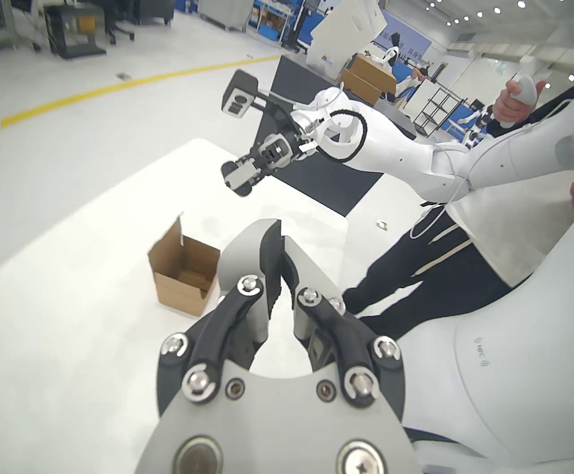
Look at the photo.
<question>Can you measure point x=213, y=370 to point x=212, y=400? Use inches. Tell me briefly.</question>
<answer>The actual distance between point x=213, y=370 and point x=212, y=400 is close to 0.3in.</answer>
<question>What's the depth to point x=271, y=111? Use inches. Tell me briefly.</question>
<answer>The depth of point x=271, y=111 is 13.6in.</answer>
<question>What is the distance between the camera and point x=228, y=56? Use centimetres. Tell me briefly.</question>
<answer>Measured from the camera, point x=228, y=56 is 346.0cm away.</answer>
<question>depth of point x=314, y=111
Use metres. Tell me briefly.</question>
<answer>The distance between the lens and point x=314, y=111 is 0.361m.</answer>
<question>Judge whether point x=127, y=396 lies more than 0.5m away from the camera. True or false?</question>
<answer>False.</answer>
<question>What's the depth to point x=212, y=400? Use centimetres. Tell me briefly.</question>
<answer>From the viewpoint of this photo, point x=212, y=400 is 5.6cm away.</answer>
